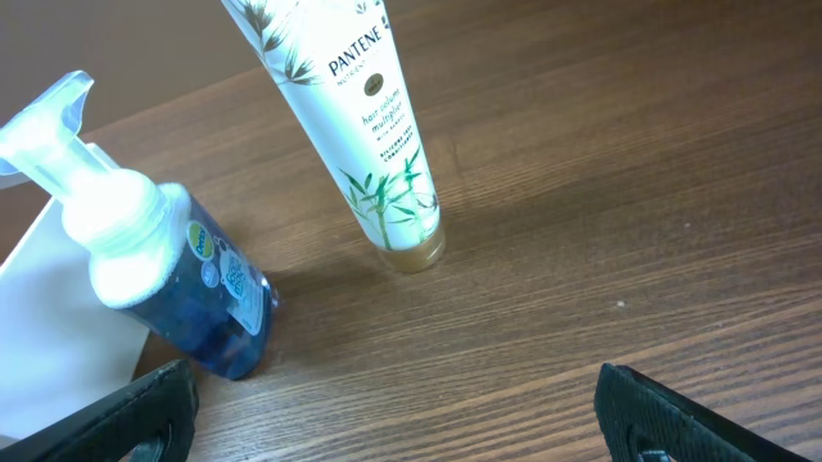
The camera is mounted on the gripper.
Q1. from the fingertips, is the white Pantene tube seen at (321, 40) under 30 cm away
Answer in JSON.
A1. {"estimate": true}

